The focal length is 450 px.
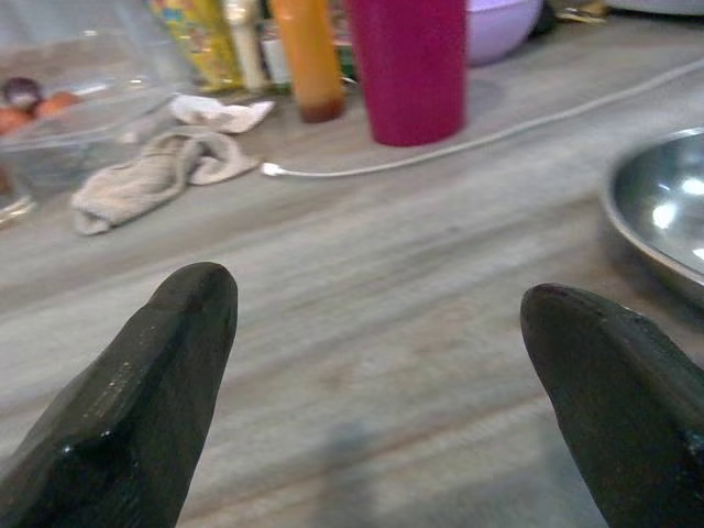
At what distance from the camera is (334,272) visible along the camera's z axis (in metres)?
0.244

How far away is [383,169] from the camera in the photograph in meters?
0.335

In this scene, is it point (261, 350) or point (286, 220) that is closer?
point (261, 350)

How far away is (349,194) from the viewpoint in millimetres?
313

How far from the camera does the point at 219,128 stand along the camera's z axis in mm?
465

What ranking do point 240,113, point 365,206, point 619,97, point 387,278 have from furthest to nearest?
point 240,113 → point 619,97 → point 365,206 → point 387,278

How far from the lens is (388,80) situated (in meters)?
0.332

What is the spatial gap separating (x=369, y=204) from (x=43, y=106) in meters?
0.421

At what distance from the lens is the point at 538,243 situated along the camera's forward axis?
0.231m

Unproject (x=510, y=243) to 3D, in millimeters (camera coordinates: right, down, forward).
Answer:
(81, -9, 235)

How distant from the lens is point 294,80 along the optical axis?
42.9 centimetres

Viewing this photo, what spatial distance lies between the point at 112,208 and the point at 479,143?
282 millimetres

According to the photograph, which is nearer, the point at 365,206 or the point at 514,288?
the point at 514,288

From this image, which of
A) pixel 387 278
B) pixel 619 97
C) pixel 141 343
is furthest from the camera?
pixel 619 97

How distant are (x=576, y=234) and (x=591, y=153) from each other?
0.328 feet

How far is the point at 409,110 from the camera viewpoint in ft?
1.120

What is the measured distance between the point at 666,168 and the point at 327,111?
0.993 ft

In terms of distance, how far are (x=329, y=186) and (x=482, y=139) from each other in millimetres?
125

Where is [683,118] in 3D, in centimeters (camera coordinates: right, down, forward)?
(23.1, -10.1, 31.4)

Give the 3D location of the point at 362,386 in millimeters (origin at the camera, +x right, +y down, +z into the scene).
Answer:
(2, 51, 180)

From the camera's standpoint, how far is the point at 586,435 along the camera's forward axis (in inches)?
3.05
